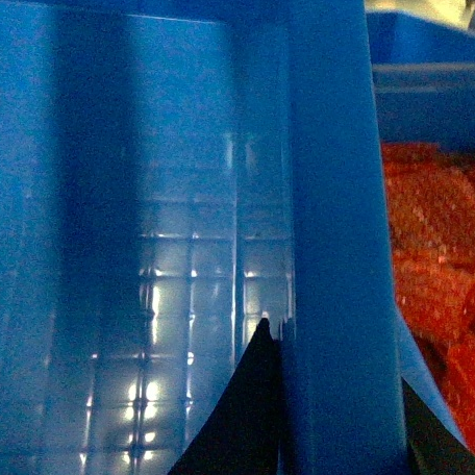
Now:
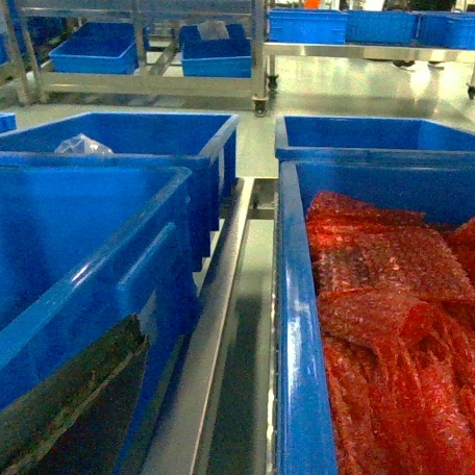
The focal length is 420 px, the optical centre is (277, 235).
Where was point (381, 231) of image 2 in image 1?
[396, 174]
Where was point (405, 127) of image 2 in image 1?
[386, 24]
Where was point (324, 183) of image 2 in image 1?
hidden
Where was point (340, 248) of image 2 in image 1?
hidden
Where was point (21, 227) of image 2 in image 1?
out of view
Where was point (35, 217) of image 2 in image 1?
out of view
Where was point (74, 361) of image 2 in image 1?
on the gripper
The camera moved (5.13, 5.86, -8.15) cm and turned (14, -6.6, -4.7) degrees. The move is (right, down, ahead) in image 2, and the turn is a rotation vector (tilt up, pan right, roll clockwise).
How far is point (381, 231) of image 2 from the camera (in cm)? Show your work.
Match in image 1: (396, 174)
Lens distortion: small
With the camera's turn undone = (396, 174) rotated by (-14, 6.6, 4.7) degrees = (451, 289)
Parallax in x = 451 − 381 = 70 px
Pixels from centre = 451 − 277 = 174 px
Depth = (focal length × move right − pixels from centre × move ahead) ÷ parallax = (420 × 5.13 − 174 × (-8.15)) ÷ 70 = (2154.6 − (-1418.1)) ÷ 70 = 3572.7 ÷ 70 = 51.0 cm
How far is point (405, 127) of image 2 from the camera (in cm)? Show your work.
Match in image 1: (386, 24)
Lens distortion: small
With the camera's turn undone = (386, 24) rotated by (-14, 6.6, 4.7) degrees = (440, 146)
Parallax in x = 440 − 405 = 35 px
Pixels from centre = 440 − 277 = 163 px
Depth = (focal length × move right − pixels from centre × move ahead) ÷ parallax = (420 × 5.13 − 163 × (-8.15)) ÷ 35 = (2154.6 − (-1328.45)) ÷ 35 = 3483.05 ÷ 35 = 99.5 cm
